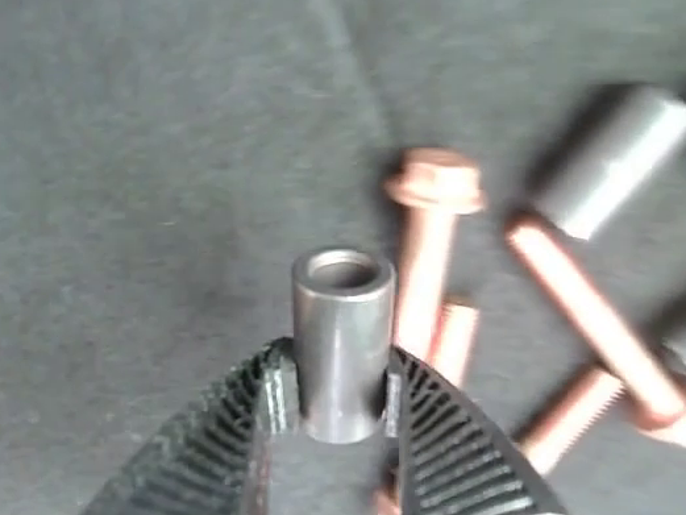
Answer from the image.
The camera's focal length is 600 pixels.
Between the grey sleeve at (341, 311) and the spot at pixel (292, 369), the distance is 2.1 cm.
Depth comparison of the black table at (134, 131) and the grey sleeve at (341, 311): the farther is the black table.
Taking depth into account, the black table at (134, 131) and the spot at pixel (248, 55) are 3.4 cm apart.
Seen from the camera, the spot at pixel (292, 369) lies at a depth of 12.2 cm.
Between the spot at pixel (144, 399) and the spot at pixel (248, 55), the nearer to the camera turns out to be the spot at pixel (248, 55).
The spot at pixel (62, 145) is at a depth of 15.1 cm.
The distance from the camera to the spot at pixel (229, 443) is 10.0 cm.
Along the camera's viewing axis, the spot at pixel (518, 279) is 16.9 cm out.
